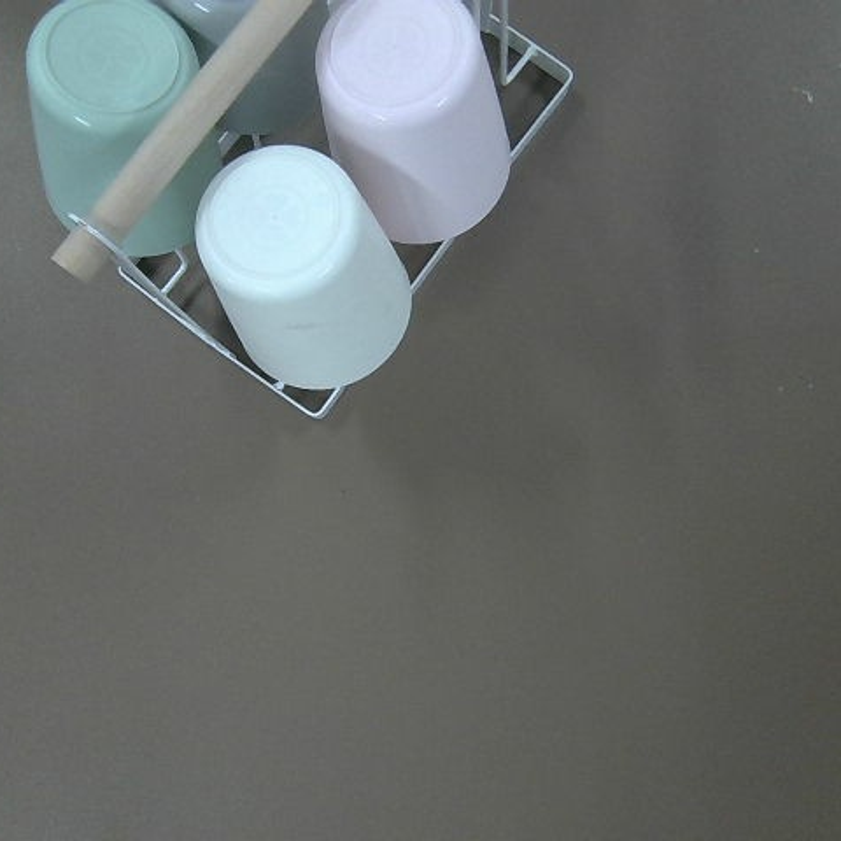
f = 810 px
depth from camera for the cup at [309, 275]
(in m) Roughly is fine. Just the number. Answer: 0.26
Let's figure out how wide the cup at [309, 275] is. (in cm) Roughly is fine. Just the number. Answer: 6
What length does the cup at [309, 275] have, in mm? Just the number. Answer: 97
